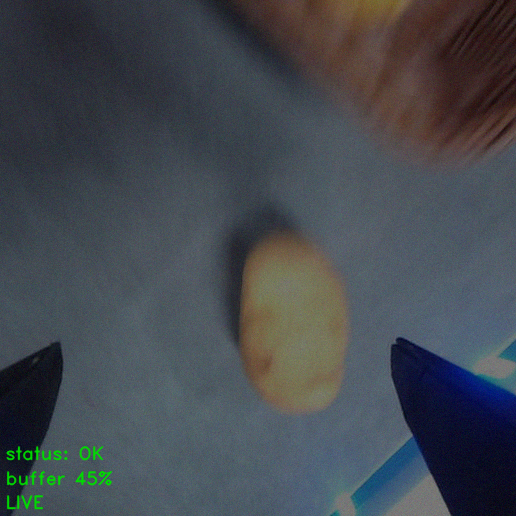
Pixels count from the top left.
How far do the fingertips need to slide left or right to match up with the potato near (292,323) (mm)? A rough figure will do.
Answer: 31 millimeters to the right
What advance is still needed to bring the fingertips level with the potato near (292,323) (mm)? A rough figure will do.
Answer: approximately 96 millimeters
